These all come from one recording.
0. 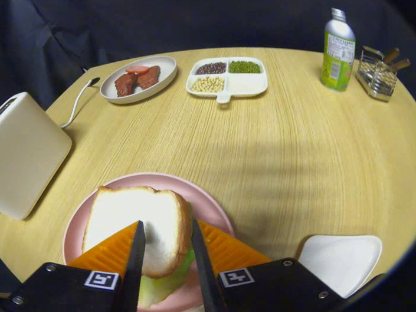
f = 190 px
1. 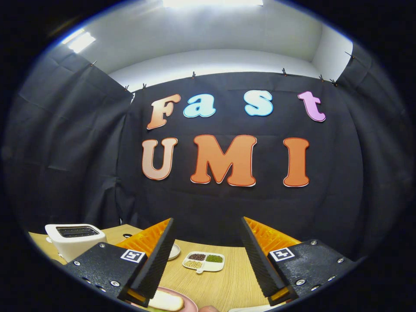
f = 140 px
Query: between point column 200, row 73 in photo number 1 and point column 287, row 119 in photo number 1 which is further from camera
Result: point column 200, row 73 in photo number 1
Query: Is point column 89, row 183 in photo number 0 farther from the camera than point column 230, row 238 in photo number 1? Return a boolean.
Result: false
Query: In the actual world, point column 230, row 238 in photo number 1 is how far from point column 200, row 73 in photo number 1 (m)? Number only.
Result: 1.478
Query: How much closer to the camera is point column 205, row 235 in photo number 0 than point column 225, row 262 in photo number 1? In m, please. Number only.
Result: 0.298
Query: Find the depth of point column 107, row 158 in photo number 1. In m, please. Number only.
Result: 0.940
